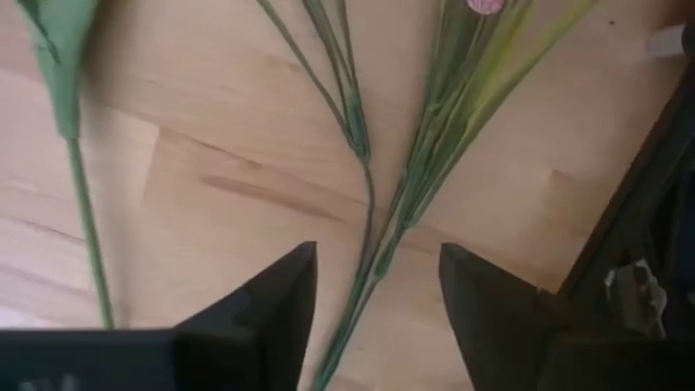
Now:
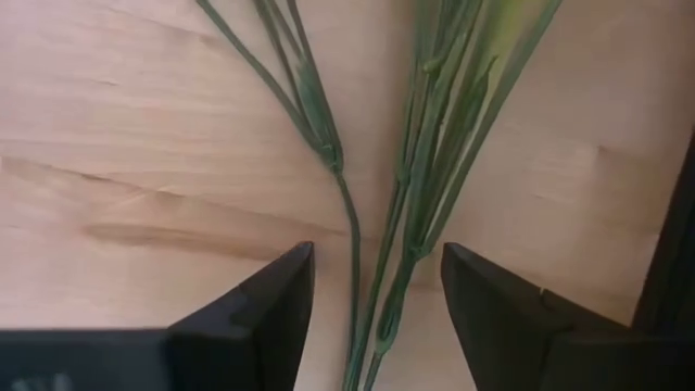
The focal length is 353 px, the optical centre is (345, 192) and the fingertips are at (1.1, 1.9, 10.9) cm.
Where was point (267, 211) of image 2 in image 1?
[314, 181]
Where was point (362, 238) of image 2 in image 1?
[375, 207]
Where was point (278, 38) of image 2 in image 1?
[338, 73]
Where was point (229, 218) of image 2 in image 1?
[288, 183]
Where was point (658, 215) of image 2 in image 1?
[590, 224]
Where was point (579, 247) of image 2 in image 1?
[526, 235]
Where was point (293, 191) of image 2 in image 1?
[333, 171]
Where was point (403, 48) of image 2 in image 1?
[422, 87]
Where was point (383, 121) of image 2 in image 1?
[401, 133]
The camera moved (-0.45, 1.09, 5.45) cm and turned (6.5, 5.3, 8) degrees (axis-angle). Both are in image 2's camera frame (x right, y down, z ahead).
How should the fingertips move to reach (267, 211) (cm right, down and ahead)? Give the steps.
Match in image 1: (314, 181)
Lens distortion: small
Corrected for the turn = (314, 181) rotated by (-6.5, -5.3, -8) degrees = (282, 228)
Shift in y = 228 - 211 = 17 px
Pixels from centre = 228 - 192 = 36 px
Depth = (focal length * move down - pixels from centre * move ahead) / shift = (353 * 1.09 - 36 * 5.45) / 17 = (384.77 - 196.2) / 17 = 188.57 / 17 = 11.1 cm
Right of the camera = (x - centre x) * depth / focal length = (267 - 345) * 11.1 / 353 = -2.5 cm
Down from the camera = (y - centre y) * depth / focal length = (211 - 192) * 11.1 / 353 = 0.6 cm
From the fingertips = (right, down, depth) - fingertips = (-2.5, 0.6, 11.1) - (1.1, 1.9, 10.9) = (-3.6, -1.3, 0.2) cm
Between the fingers? maybe
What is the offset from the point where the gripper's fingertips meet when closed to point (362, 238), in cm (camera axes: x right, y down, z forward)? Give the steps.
Match in image 1: (375, 207)
Lens distortion: small
Corrected for the turn = (375, 207) rotated by (-6.5, -5.3, -8) degrees = (347, 245)
Shift in x = 347 - 362 = -15 px
Pixels from centre = 347 - 345 = 2 px
Depth = (focal length * move right - pixels from centre * move ahead) / shift = (353 * (-0.45) - 2 * 5.45) / (-15) = (-158.85 - 10.9) / (-15) = -169.75 / (-15) = 11.3 cm
Right of the camera = (x - centre x) * depth / focal length = (362 - 345) * 11.3 / 353 = 0.5 cm
Down from the camera = (y - centre y) * depth / focal length = (238 - 192) * 11.3 / 353 = 1.5 cm
From the fingertips = (right, down, depth) - fingertips = (0.5, 1.5, 11.3) - (1.1, 1.9, 10.9) = (-0.6, -0.4, 0.4) cm
Between the fingers? yes
